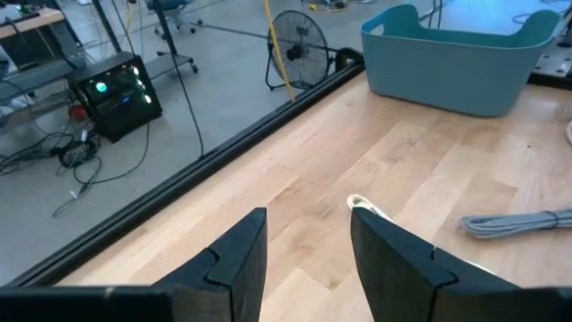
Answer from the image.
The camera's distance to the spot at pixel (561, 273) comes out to 12 in.
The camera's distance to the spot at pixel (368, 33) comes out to 21 in.
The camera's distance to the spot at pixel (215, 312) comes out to 2 in.
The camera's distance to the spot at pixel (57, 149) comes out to 90 in.
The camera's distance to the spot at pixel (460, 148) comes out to 18 in.
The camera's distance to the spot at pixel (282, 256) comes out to 14 in.
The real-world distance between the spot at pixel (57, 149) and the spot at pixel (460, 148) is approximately 105 in.
